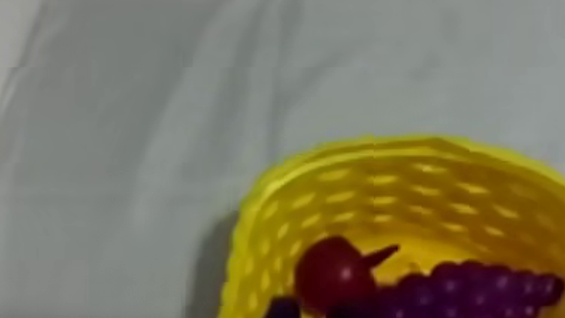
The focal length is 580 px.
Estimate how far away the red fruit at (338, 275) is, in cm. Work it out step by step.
Actual span: about 4.8 cm
Endpoints: (295, 268), (376, 282)
Apparent span = sqrt((376 - 295)^2 + (282 - 268)^2) = 82 px
Depth = focal length * actual span / apparent span = 580 * 4.8 / 82 = 34.0 cm
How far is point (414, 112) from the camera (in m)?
0.422
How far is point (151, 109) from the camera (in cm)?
44.0
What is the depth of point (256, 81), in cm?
44.5
